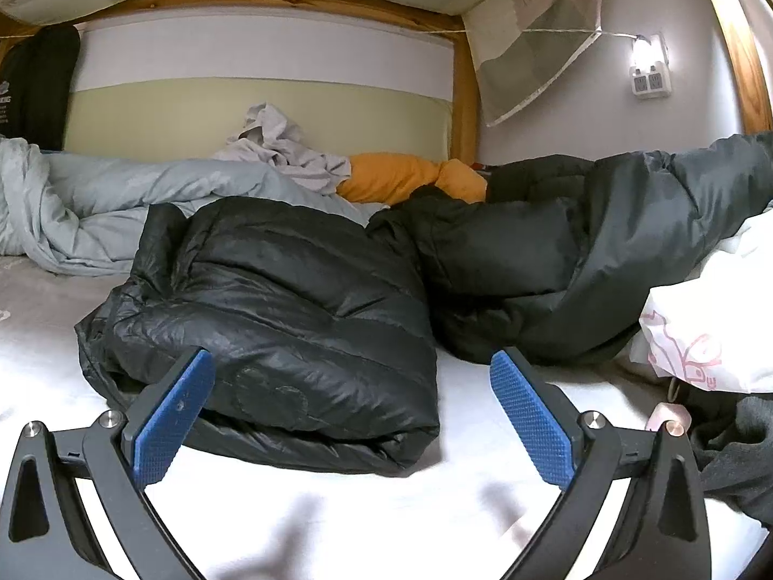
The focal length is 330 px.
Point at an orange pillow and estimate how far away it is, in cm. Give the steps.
Pixel: (382, 176)
Edge pixels: (351, 175), (434, 182)
Apparent size = √((434 - 351)² + (182 - 175)²) = 83 px
Actual size ≈ 24.1 cm
Depth = focal length · actual size / apparent size = 330 · 24.1 / 83 = 95.8 cm
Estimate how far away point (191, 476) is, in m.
0.159
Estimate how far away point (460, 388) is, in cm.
28.5
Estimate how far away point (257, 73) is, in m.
0.969
